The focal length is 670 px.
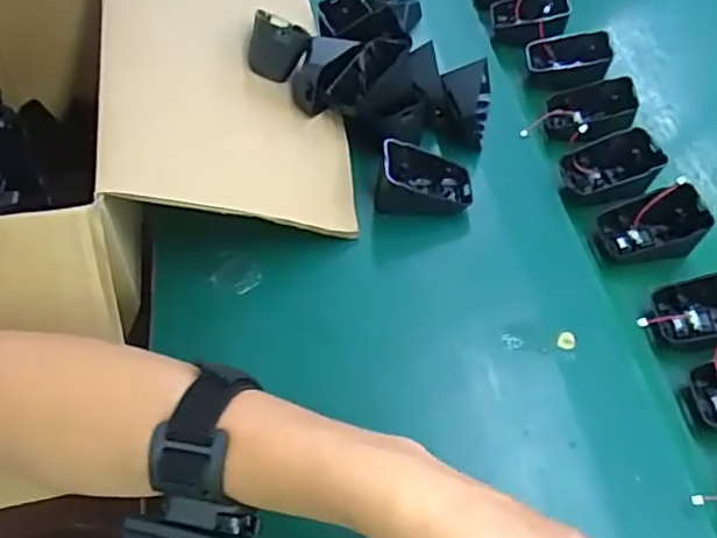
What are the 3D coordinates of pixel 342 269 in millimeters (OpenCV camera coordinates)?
(-11, 0, 465)

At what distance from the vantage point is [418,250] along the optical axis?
18.71 inches

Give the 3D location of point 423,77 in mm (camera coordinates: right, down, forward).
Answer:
(52, -153, 535)

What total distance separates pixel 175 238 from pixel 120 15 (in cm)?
18.8

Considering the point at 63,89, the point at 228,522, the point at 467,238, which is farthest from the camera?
the point at 63,89

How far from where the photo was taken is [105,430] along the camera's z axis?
0.299m

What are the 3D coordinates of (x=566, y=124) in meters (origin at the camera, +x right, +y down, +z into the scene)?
(0.172, -0.120, 0.552)

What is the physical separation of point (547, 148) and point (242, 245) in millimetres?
263

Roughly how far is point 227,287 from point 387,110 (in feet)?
0.572

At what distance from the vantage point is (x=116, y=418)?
29.9cm

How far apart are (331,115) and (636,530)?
0.346 meters

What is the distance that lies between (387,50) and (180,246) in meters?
0.223

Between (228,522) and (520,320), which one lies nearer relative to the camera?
(228,522)

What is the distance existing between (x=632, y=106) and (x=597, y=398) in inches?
9.87

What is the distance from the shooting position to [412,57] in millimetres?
544

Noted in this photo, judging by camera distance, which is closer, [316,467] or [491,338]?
[316,467]

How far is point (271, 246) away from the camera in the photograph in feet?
1.543

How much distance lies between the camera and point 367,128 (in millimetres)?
498

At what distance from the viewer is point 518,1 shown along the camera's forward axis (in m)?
0.626

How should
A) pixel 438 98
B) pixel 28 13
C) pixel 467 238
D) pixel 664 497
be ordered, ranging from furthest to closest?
pixel 28 13 → pixel 438 98 → pixel 467 238 → pixel 664 497

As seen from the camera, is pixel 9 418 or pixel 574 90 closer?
pixel 9 418

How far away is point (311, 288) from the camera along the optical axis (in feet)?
1.483

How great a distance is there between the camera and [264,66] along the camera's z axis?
50.3cm
